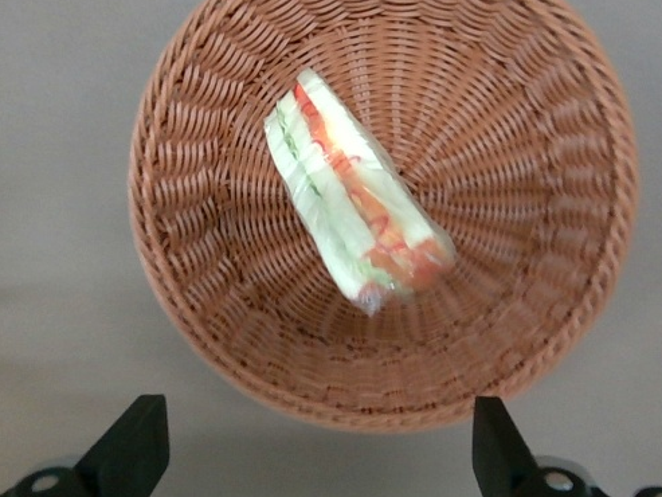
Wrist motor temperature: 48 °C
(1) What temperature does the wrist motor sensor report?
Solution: 48 °C
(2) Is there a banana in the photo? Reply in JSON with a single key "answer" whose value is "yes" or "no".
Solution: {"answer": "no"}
(3) Estimate the distance that separates the basket at 199,257 and the point at 180,481.
Solution: Looks like 199 mm.
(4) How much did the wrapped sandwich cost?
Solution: I can't tell the price from the photo.
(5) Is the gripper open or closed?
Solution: The gripper is open, with its two fingers far apart.
